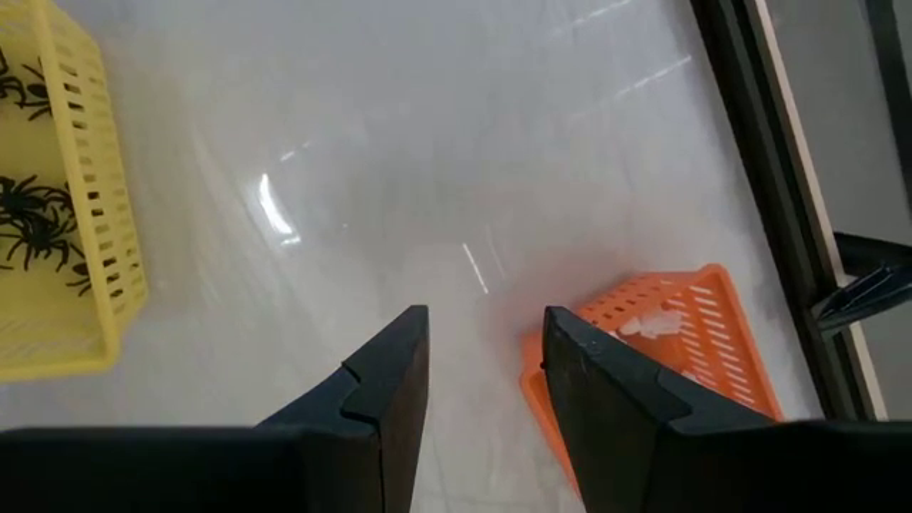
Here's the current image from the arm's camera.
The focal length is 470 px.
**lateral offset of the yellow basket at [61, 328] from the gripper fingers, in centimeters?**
Maybe 19.5 centimeters to the left.

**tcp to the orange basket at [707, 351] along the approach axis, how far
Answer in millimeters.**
About 130 millimeters along the axis.

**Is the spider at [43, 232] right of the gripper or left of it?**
Left, no doubt.

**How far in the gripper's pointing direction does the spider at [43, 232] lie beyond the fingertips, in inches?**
Still 4.5 inches.

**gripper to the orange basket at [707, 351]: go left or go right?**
Right, judging by the image.

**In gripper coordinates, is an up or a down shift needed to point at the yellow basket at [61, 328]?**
Move down.

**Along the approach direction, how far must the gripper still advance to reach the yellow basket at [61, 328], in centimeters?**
9.4 centimeters or so.

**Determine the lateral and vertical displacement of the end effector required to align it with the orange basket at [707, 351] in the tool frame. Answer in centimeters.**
Move 13.3 centimeters to the right and 8.7 centimeters down.

